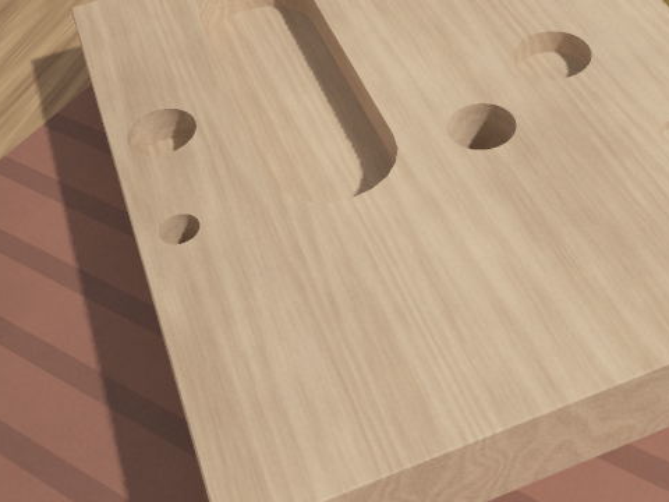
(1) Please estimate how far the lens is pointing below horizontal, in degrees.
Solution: 48
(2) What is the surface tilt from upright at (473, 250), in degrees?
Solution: 90
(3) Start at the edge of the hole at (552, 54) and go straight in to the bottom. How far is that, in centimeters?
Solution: 0.8
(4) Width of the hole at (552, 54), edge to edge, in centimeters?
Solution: 2.3
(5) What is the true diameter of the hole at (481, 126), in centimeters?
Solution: 1.9
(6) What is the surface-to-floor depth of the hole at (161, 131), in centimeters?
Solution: 1.1
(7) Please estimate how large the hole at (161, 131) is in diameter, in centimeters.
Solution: 2.0
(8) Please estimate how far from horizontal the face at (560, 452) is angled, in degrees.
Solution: 90
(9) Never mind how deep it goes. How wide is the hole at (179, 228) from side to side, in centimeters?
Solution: 1.1
